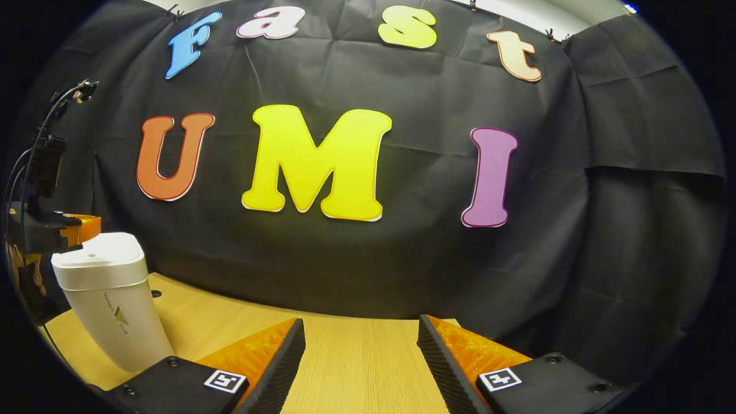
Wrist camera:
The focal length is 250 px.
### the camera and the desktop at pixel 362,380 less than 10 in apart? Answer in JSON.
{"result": false}

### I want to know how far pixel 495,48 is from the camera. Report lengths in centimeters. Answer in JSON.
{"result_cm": 58.0}

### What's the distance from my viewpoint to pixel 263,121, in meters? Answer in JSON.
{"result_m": 0.566}

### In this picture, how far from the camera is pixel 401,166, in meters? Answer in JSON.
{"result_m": 0.584}

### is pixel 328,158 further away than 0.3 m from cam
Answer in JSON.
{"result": true}

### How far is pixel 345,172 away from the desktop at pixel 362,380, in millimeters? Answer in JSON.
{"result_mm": 541}

